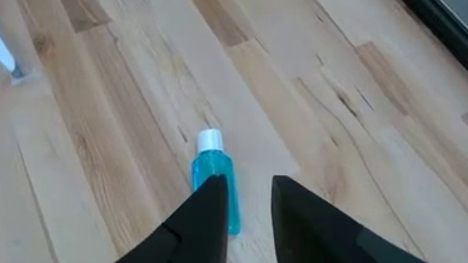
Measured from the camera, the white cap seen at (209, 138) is 356 millimetres away.
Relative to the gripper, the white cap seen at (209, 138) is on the left.
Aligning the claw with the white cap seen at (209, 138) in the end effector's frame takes 13 millimetres left and 82 millimetres down.
